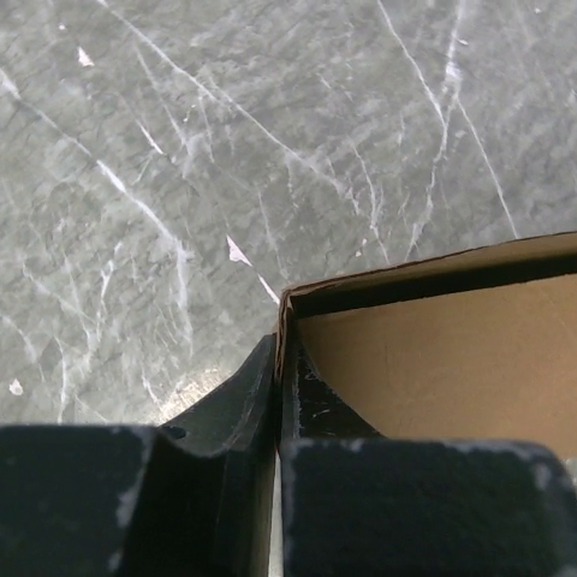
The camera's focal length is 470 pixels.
To line the gripper up with the box @ (549, 341), it needs to move 9cm right.
